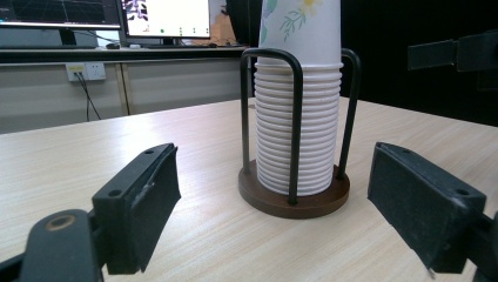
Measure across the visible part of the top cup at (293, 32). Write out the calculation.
Physical size ≈ 6.0 cm
Edges: (260, 32), (340, 32)
Size in pixels = 340 - 260 = 80 px
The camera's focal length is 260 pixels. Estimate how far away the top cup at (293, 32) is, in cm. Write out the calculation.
Distance from the camera = focal length · physical size / size in pixels = 260 · 6.0 / 80 = 19.5 cm
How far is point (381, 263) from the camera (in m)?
0.17
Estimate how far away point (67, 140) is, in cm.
36.1
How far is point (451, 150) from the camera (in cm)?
34.2
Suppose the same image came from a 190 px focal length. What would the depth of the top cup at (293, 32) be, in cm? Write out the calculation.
Distance from the camera = focal length · physical size / size in pixels = 190 · 6.0 / 80 = 14.2 cm
